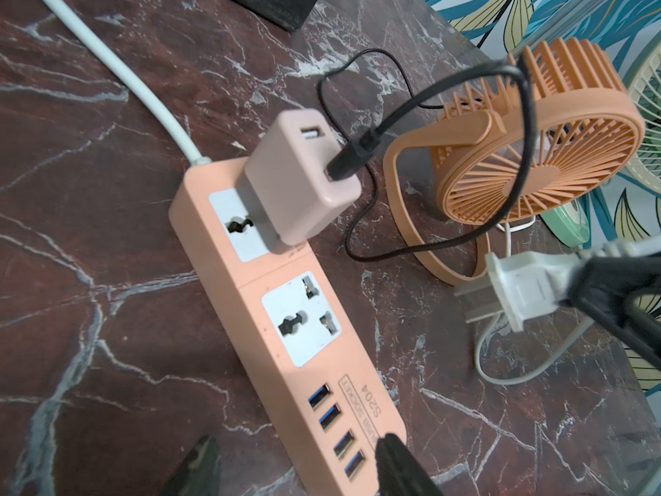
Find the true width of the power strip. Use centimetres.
5.6 centimetres

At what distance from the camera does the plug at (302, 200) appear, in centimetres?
11.9 centimetres

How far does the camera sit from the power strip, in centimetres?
13.7 centimetres

